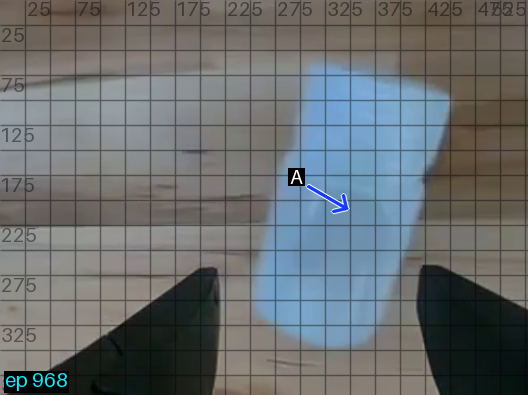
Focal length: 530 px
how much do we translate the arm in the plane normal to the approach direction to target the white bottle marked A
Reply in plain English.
Just 5 millimetres to the right and 12 millimetres up.

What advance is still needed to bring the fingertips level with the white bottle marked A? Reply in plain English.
13 millimetres.

